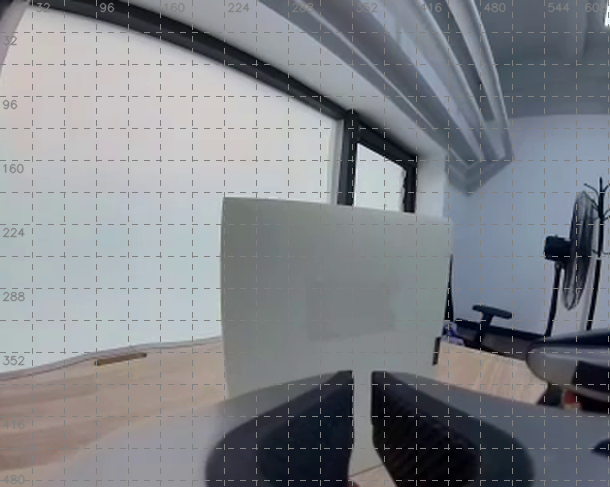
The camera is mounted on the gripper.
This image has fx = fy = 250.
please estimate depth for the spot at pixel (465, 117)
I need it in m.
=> 1.60 meters
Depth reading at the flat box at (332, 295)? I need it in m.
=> 0.22 meters
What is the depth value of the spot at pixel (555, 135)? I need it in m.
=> 1.84 meters
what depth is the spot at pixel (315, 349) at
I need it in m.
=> 0.22 meters
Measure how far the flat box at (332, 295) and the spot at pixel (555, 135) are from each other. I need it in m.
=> 3.37 meters
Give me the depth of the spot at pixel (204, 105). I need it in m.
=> 0.97 meters
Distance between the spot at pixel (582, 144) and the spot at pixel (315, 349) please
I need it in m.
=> 3.42 meters
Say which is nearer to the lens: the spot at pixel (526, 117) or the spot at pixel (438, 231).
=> The spot at pixel (438, 231)
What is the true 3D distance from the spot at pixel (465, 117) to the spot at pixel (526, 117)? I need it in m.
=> 1.46 meters
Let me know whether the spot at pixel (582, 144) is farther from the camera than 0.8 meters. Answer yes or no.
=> Yes
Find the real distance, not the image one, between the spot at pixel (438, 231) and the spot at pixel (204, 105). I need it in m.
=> 1.07 meters
